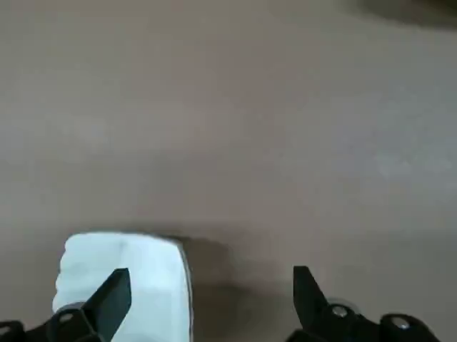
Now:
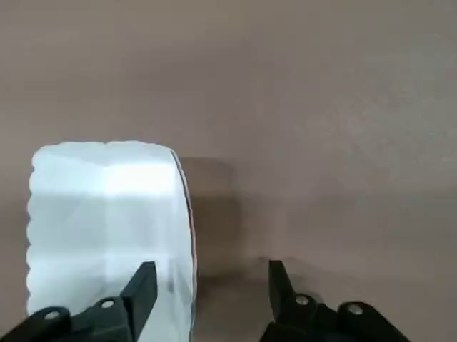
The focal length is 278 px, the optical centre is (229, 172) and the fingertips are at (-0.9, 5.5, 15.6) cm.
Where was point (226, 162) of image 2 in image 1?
[228, 244]
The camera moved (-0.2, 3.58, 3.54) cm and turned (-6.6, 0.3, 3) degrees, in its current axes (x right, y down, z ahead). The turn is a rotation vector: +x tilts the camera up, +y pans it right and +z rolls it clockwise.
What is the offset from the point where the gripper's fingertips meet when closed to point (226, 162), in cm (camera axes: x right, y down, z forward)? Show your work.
Same point in image 1: (228, 244)
Lens distortion: small
Without the rotation = (228, 244) rotated by (6.6, -0.3, -3) degrees = (229, 211)
Shift in y = 211 - 162 = 49 px
Pixels from centre = 211 - 172 = 39 px
Depth = (focal length · move down - pixels from centre · move ahead) / shift = (278 · 3.58 - 39 · 3.54) / 49 = (995.24 - 138.06) / 49 = 857.18 / 49 = 17.5 cm
Right of the camera = (x - centre x) · depth / focal length = (226 - 229) · 17.5 / 278 = -0.2 cm
Down from the camera = (y - centre y) · depth / focal length = (162 - 172) · 17.5 / 278 = -0.6 cm
From the fingertips = (right, down, depth) - fingertips = (-0.2, -0.6, 17.5) - (-0.9, 5.5, 15.6) = (0.7, -6.1, 1.9) cm
Would the fingertips close on that exact spot? no
